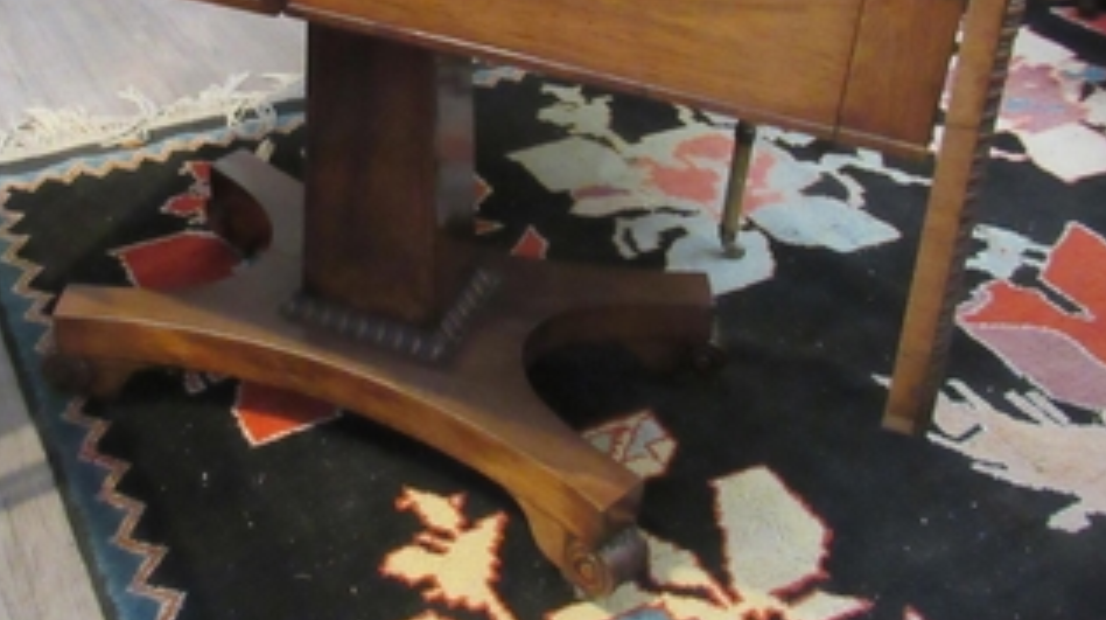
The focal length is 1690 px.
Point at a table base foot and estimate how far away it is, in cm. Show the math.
Location: (414, 387)
Edges: (71, 288), (708, 359)
Apparent span = √((708 − 71)² + (359 − 288)²) = 641 px
Real span ≈ 56.8 cm
Depth = focal length × real span / apparent span = 1690 × 56.8 / 641 = 149.8 cm
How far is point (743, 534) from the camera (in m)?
1.42
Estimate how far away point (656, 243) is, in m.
1.83
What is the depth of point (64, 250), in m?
1.82
